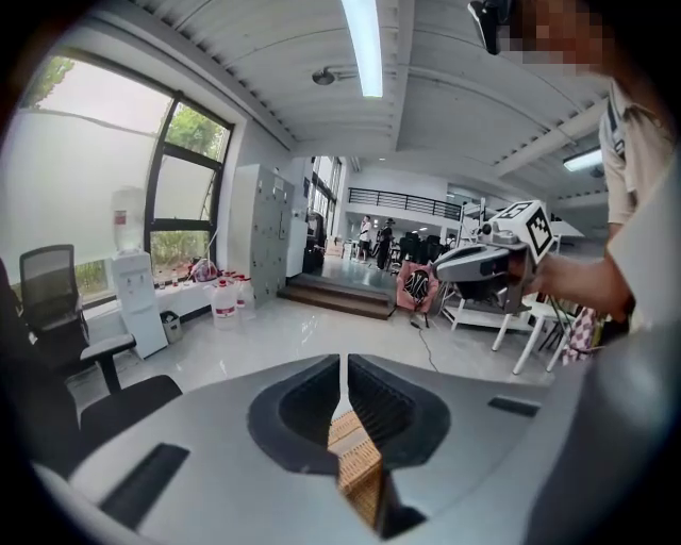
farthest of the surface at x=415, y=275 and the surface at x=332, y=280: surface at x=332, y=280
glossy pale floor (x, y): x=266, y=342
